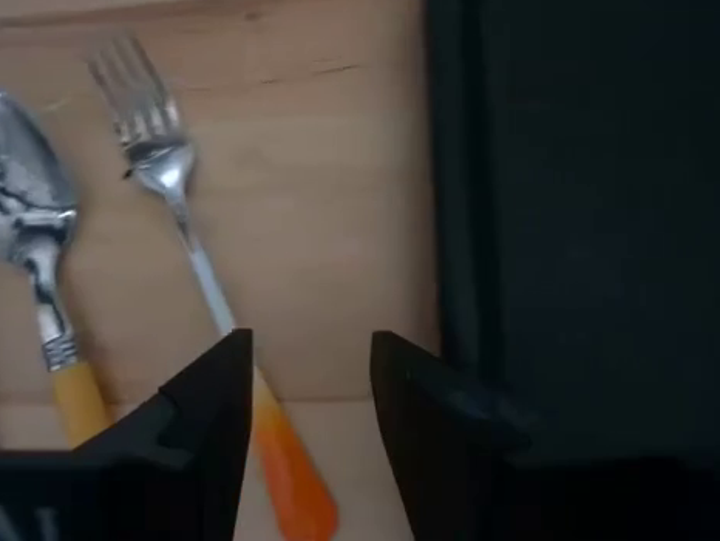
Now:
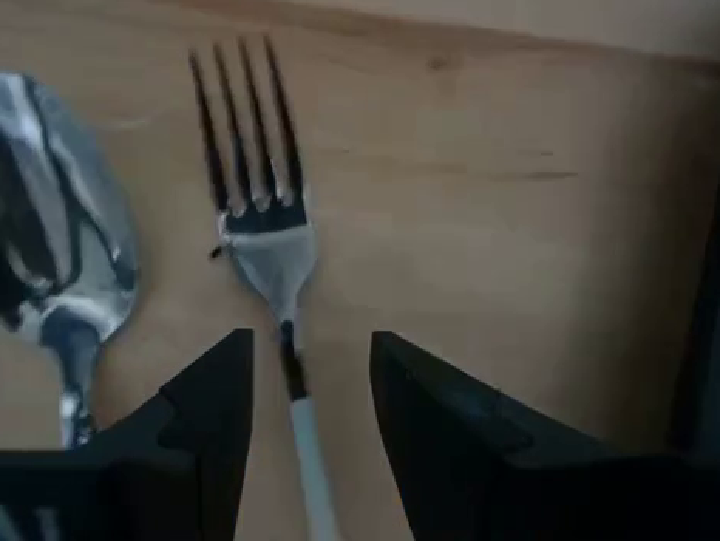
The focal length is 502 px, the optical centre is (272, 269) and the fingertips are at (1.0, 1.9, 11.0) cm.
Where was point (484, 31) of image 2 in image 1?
out of view
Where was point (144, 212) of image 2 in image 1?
[74, 160]
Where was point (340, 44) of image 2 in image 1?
[182, 22]
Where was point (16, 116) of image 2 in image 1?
out of view
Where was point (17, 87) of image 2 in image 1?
out of view
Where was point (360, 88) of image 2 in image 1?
[202, 45]
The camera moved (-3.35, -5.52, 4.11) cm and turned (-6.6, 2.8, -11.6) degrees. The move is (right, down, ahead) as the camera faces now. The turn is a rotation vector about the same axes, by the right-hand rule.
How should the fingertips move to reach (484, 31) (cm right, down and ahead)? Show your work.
In image 1: out of view, so can't triangulate
Depth by eye ≈ 11.1 cm
Right of the camera = (x - centre x) · depth / focal length = (484 - 272) · 11.1 / 502 = 4.7 cm
Down from the camera = (y - centre y) · depth / focal length = (31 - 269) · 11.1 / 502 = -5.3 cm
From the fingertips = (right, down, depth) - fingertips = (4.7, -5.3, 11.1) - (1.0, 1.9, 11.0) = (3.7, -7.2, 0.1) cm
Would the fingertips close on that exact spot? no
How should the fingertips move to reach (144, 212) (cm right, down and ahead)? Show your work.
In image 1: (74, 160)
Lens distortion: small
With the camera's turn undone = (74, 160) rotated by (6.6, -2.8, 11.6) degrees = (71, 52)
Parallax in y = 52 - 212 = -160 px
Pixels from centre = 52 - 269 = -217 px
Depth = (focal length · move down - pixels from centre · move ahead) / parallax = (502 · (-5.52) - (-217) · 4.11) / (-160) = (-2771.04 - (-891.87)) / (-160) = -1879.17 / (-160) = 11.7 cm
Right of the camera = (x - centre x) · depth / focal length = (144 - 272) · 11.7 / 502 = -3.0 cm
Down from the camera = (y - centre y) · depth / focal length = (212 - 269) · 11.7 / 502 = -1.3 cm
From the fingertips = (right, down, depth) - fingertips = (-3.0, -1.3, 11.7) - (1.0, 1.9, 11.0) = (-4.0, -3.2, 0.7) cm
Would the fingertips close on that exact spot? no
